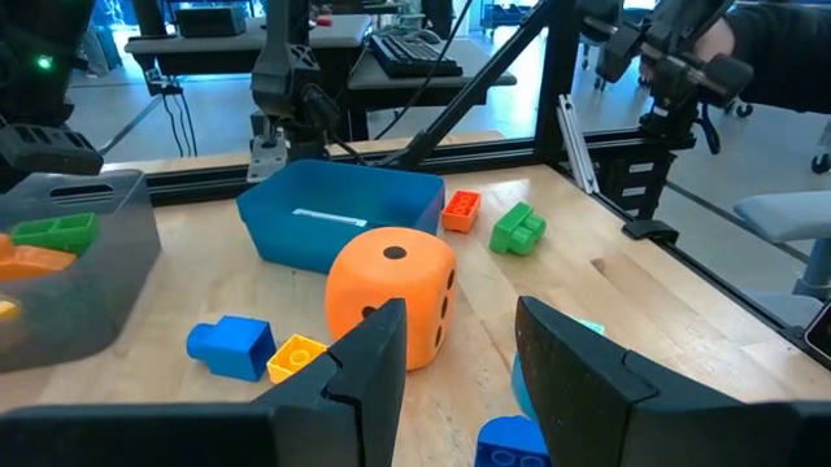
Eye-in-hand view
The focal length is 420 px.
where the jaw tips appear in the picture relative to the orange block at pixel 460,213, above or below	below
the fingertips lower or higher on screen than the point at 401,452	higher
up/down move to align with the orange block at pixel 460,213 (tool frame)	down by 0.08 m
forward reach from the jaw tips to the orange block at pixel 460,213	0.36 m
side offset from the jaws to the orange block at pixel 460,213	right by 0.04 m
